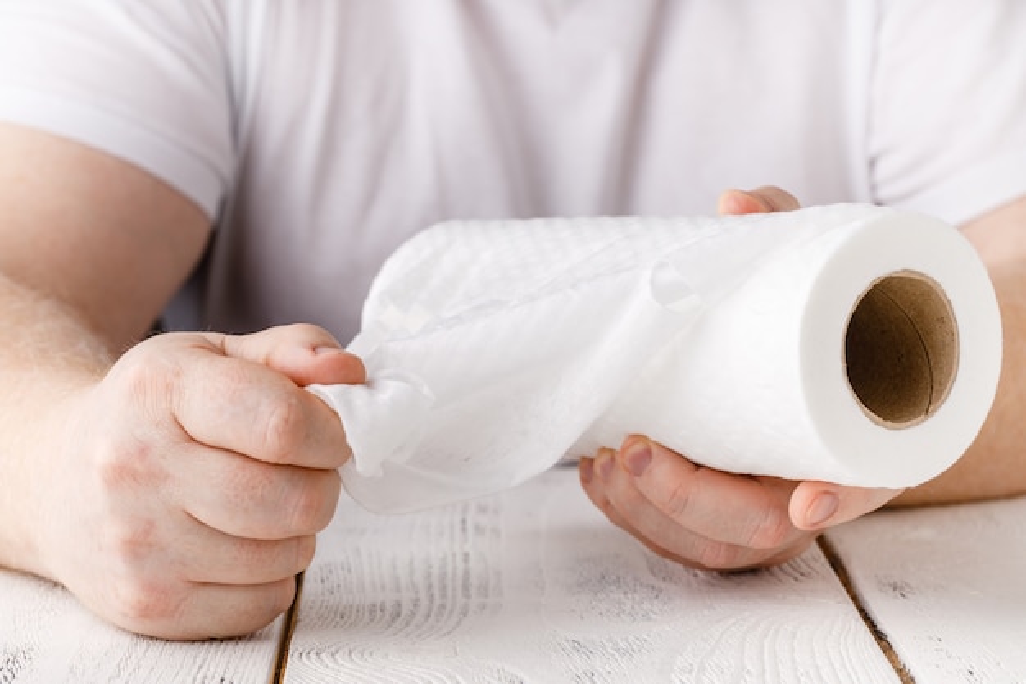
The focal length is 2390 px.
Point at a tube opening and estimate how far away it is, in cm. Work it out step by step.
Position in the image: (902, 350)
Edge pixels: (895, 428), (907, 271)
Size in pixels = sqrt((907 - 895)^2 + (428 - 271)^2) = 157 px
True size ≈ 4.4 cm
Distance = focal length * true size / size in pixels = 2390 * 4.4 / 157 = 67.0 cm
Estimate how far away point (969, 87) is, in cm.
91.5
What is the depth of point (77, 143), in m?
0.853
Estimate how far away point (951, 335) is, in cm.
65.9
